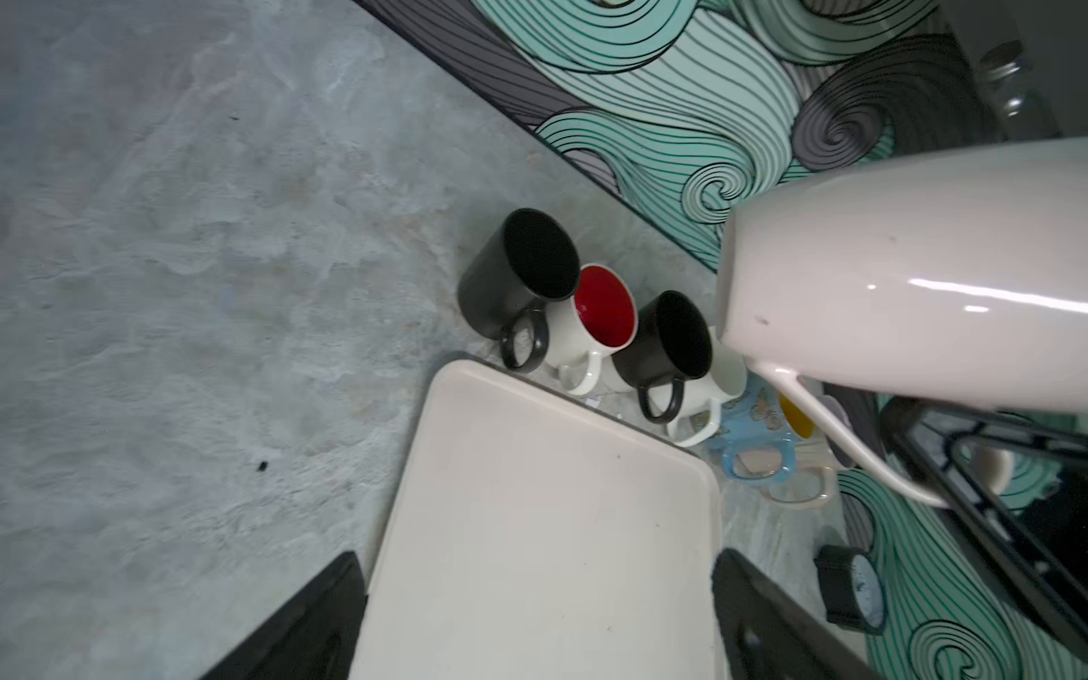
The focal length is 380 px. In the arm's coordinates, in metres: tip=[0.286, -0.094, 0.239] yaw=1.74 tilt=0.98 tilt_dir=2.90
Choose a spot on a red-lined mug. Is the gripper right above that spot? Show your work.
Red-lined mug: at (607, 306)
Going straight down, the gripper lands at: (367, 540)
Gap right in the image ≈ 0.201 m
Gap up in the image ≈ 0.211 m
Image right, in the arm's axes = (cos(yaw), sin(yaw)) = (cos(1.74), sin(1.74)) = (-0.168, 0.986)
Image up, in the arm's axes = (-sin(yaw), cos(yaw)) = (-0.986, -0.168)
Move = gap right × image right + gap up × image up = 0.201 × (-0.168, 0.986) + 0.211 × (-0.986, -0.168) = (-0.242, 0.163) m
New position = tip + move = (0.286, -0.094) + (-0.242, 0.163) = (0.044, 0.069) m
Length of the move = √((-0.242)² + 0.163²) = 0.292 m
Lined up (within 0.02 m)? 0.292 ≥ 0.02, so no
